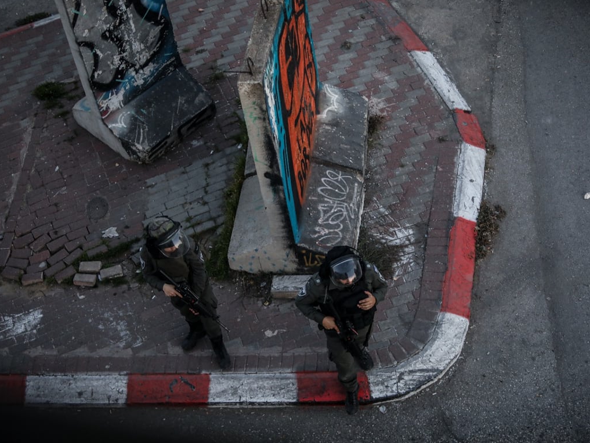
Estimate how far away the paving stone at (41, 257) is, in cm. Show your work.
Edges: (29, 260), (50, 253)
Physical span ≈ 23.7 cm
Span in the image = sqrt((50 - 29)^2 + (260 - 253)^2) = 22 px
Focal length ≈ 590 px
Distance from the camera = focal length * physical span / span in the image = 590 * 23.7 / 22 = 635.6 cm
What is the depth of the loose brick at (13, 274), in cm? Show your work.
Edges: (1, 271), (21, 276)
Physical span ≈ 21.3 cm
Span in the image = sqrt((21 - 1)^2 + (276 - 271)^2) = 21 px
Distance from the camera = focal length * physical span / span in the image = 590 * 21.3 / 21 = 598.4 cm
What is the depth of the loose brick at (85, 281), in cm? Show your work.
Edges: (72, 279), (97, 281)
Physical span ≈ 24.8 cm
Span in the image = sqrt((97 - 72)^2 + (281 - 279)^2) = 25 px
Distance from the camera = focal length * physical span / span in the image = 590 * 24.8 / 25 = 585.3 cm
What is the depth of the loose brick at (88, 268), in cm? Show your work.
Edges: (78, 267), (101, 267)
Physical span ≈ 24.3 cm
Span in the image = 101 - 78 = 23 px
Distance from the camera = focal length * physical span / span in the image = 590 * 24.3 / 23 = 623.3 cm
